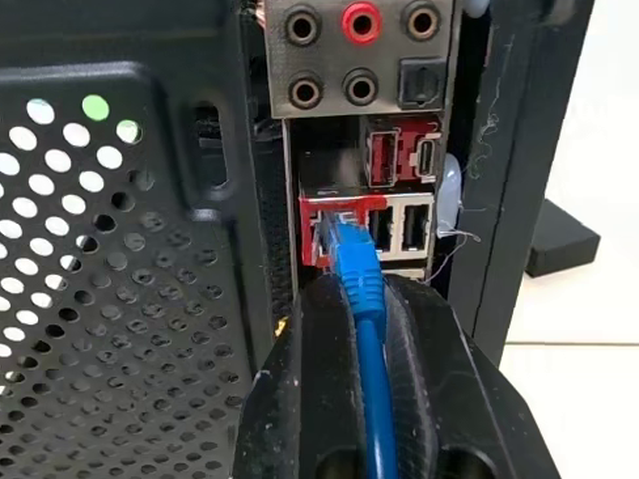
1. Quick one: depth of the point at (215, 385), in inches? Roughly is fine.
Estimated at 6 in.
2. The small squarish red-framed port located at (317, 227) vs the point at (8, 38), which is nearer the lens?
It's the point at (8, 38).
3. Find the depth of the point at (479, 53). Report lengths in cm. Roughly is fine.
That's 11 cm.
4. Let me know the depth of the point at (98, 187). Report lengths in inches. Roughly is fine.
About 4 in from the camera.
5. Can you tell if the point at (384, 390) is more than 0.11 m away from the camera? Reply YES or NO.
NO
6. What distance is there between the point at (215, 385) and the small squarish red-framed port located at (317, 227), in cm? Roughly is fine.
About 6 cm apart.
